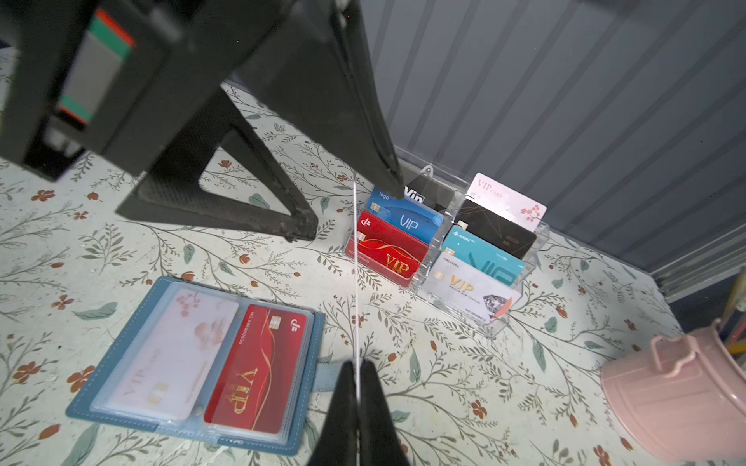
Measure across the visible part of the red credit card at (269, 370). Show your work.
Actual span ~ 5.5 cm
Opposite edges: (226, 360), (293, 377)
Apparent span = sqrt((293 - 226)**2 + (377 - 360)**2) = 69 px
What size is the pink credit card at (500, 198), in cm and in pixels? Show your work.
Actual span ~ 8.6 cm
Opposite edges: (471, 184), (539, 219)
Apparent span = sqrt((539 - 471)**2 + (219 - 184)**2) = 76 px
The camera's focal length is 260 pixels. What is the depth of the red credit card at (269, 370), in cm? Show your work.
Distance from the camera = focal length * actual span / apparent span = 260 * 5.5 / 69 = 20.7 cm
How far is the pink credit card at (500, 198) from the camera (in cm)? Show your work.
Distance from the camera = focal length * actual span / apparent span = 260 * 8.6 / 76 = 29.4 cm
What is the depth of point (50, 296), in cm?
21.7
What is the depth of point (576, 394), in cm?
28.6
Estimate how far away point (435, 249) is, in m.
0.296
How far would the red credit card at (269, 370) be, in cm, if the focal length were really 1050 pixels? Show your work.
Distance from the camera = focal length * actual span / apparent span = 1050 * 5.5 / 69 = 83.7 cm
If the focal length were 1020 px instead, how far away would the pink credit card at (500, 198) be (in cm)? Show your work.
Distance from the camera = focal length * actual span / apparent span = 1020 * 8.6 / 76 = 115.4 cm
